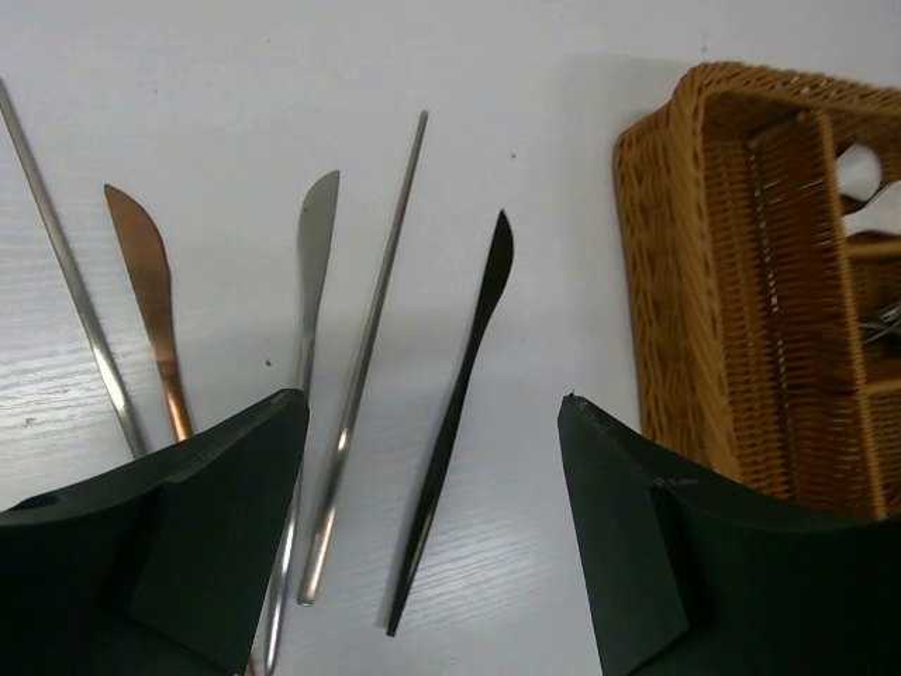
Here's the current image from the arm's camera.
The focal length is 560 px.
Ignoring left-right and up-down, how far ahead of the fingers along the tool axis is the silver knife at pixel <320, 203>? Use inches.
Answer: 4.9 inches
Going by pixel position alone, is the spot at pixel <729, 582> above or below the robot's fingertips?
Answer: Below
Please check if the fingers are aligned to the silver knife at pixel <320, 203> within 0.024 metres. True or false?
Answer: False
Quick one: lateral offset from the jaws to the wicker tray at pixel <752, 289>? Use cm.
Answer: Right: 20.6 centimetres
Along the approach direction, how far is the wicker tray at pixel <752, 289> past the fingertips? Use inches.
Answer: 7.1 inches
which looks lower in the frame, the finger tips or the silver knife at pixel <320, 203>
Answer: The finger tips
